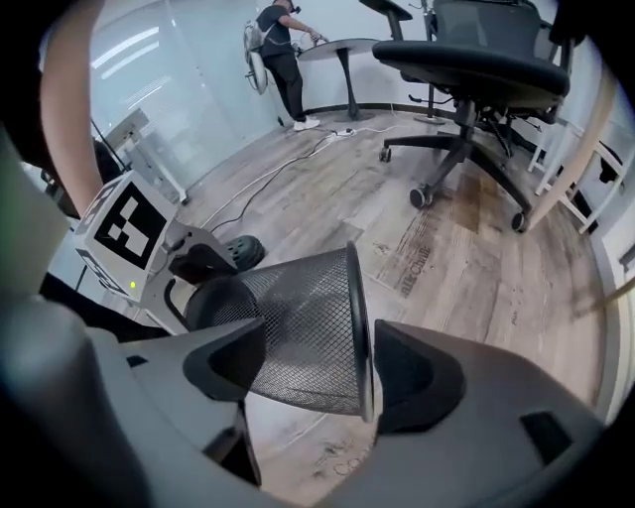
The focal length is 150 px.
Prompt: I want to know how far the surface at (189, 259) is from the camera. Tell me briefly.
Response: In this image, the depth of the surface at (189, 259) is roughly 162 mm.

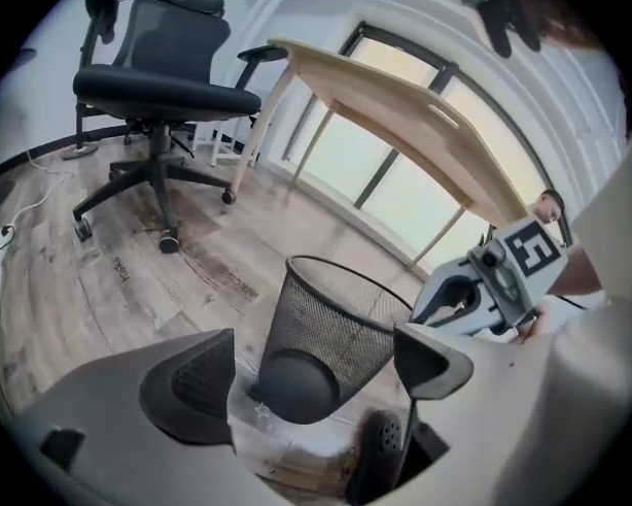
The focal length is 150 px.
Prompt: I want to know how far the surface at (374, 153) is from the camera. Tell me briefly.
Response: In this image, the depth of the surface at (374, 153) is roughly 1261 mm.

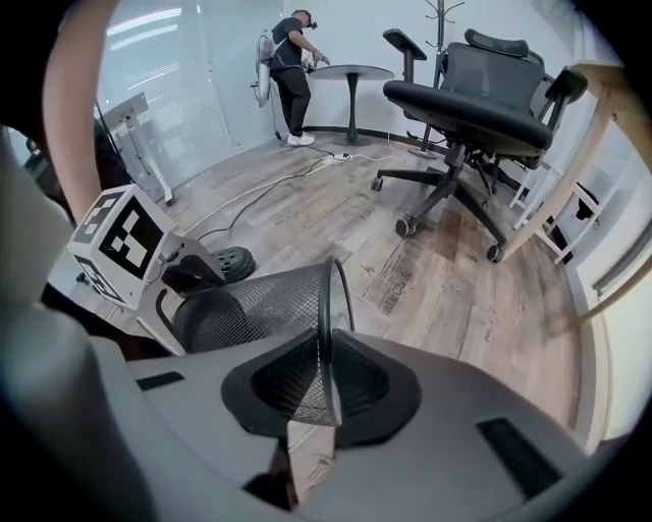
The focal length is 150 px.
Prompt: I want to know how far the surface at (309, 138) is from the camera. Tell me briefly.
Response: In this image, the depth of the surface at (309, 138) is roughly 1410 mm.

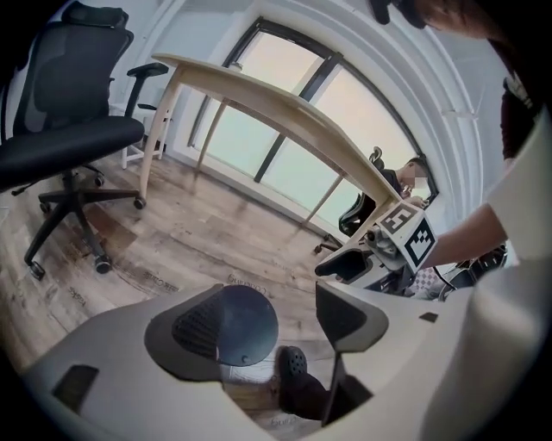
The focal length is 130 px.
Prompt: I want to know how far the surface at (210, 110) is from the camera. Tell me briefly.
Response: In this image, the depth of the surface at (210, 110) is roughly 1134 mm.

